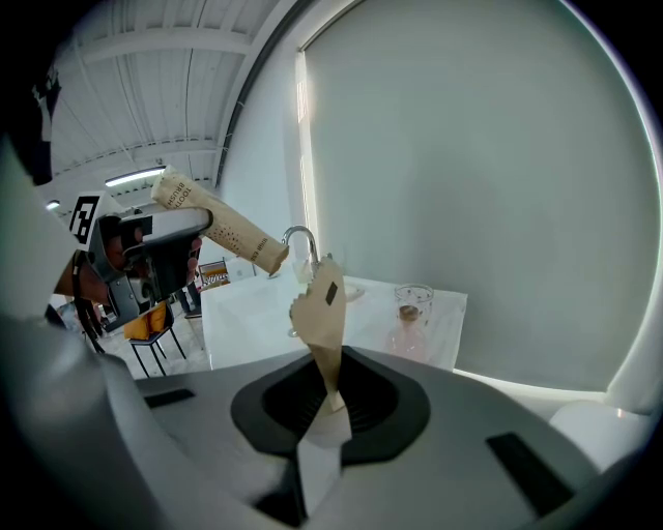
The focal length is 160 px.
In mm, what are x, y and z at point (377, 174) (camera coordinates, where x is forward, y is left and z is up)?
(596, -187, 397)

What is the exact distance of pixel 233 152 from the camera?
71.01 inches

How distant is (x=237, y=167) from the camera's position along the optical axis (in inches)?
67.03

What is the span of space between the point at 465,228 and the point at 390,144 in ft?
1.42

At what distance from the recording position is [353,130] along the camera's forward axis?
1.995ft

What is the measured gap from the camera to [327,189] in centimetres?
82.3

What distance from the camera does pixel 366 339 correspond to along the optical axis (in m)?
0.34

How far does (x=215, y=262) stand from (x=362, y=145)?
4.67 meters

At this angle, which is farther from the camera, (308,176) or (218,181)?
(218,181)

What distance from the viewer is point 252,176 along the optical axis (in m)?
1.32

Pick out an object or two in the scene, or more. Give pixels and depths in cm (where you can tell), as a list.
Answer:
- clear cup [413,305]
- brown paper wrapper [220,233]: 15.5 cm

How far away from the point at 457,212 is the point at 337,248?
604 mm

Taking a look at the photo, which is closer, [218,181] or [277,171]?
[277,171]

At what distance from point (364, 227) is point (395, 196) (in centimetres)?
20.1

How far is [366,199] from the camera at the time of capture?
26.24 inches

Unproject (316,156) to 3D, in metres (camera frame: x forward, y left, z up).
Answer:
(0.826, 0.102, 0.669)

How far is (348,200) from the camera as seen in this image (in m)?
0.74

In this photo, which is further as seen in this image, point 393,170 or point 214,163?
point 214,163
